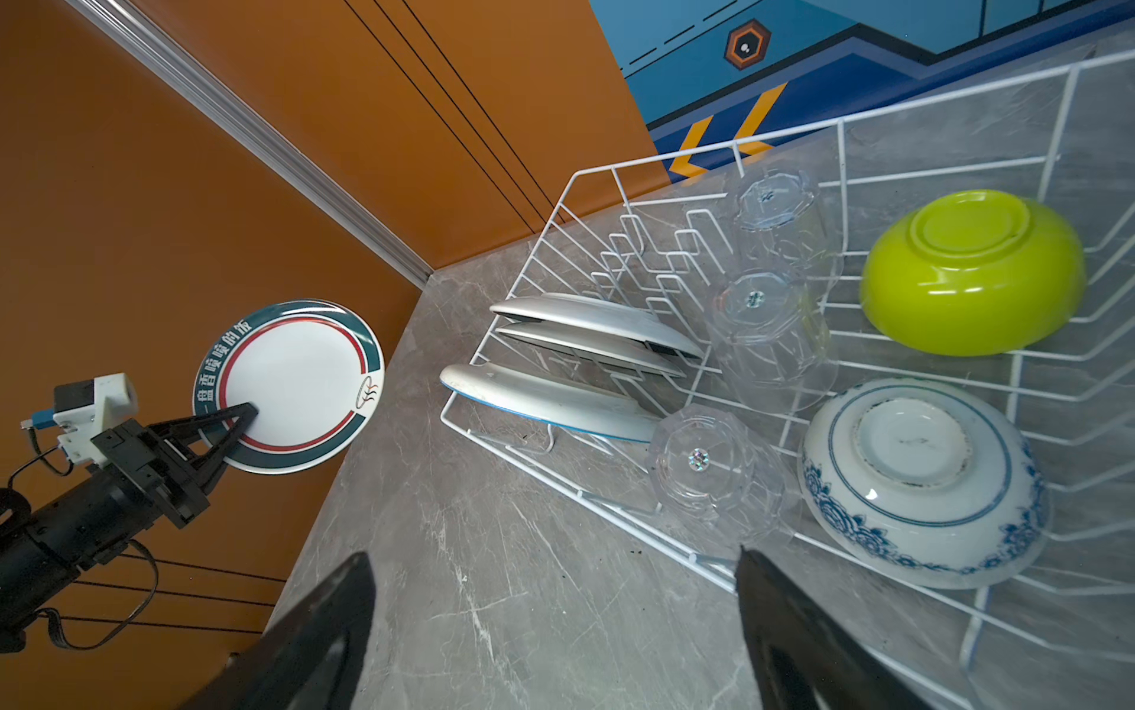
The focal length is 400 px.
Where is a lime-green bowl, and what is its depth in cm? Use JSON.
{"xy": [975, 279], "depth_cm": 23.3}
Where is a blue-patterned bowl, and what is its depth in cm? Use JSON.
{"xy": [920, 479], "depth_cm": 20.6}
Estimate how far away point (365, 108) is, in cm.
63.9
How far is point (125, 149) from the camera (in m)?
0.598
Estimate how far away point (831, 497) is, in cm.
23.7
